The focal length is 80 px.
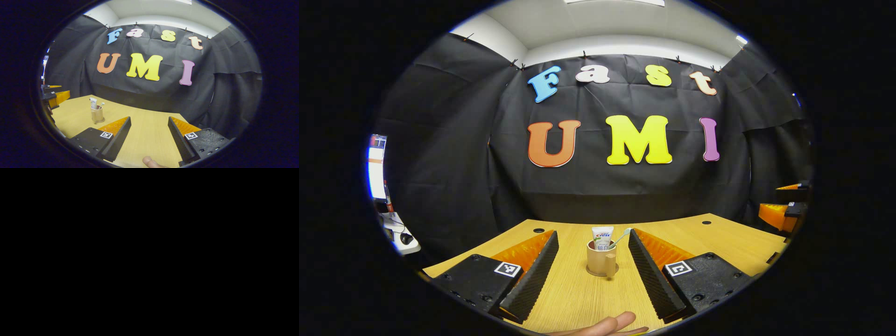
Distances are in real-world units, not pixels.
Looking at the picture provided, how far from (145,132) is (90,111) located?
46.0cm

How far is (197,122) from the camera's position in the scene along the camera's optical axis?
2.237ft

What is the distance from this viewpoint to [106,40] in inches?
31.84

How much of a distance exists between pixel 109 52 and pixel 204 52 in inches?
48.28

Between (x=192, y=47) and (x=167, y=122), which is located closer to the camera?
(x=167, y=122)

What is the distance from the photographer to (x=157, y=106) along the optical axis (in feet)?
2.411

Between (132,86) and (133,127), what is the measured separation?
452mm

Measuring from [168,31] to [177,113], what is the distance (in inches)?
48.35

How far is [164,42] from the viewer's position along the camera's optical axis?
30.45 inches

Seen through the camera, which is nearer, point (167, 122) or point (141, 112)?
point (167, 122)

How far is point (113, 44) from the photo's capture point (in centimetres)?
80.5

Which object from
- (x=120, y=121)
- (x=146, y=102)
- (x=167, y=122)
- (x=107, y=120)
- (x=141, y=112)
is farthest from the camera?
(x=146, y=102)

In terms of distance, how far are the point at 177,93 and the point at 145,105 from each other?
0.345 meters

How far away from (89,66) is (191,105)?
143.1cm

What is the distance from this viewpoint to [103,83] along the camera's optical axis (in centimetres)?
76.2

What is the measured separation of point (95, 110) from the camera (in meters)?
0.342

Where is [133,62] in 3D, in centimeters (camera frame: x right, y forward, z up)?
(-18.4, 76.8, 28.6)

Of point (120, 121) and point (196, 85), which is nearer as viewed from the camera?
point (120, 121)

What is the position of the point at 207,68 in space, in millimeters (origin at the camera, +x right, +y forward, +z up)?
(671, 659, 239)

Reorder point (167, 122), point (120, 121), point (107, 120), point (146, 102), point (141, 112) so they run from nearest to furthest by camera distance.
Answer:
point (120, 121)
point (107, 120)
point (167, 122)
point (141, 112)
point (146, 102)

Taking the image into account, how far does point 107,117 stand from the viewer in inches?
17.48

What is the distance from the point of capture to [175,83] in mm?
708

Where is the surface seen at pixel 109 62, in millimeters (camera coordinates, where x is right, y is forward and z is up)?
(-501, 790, 328)
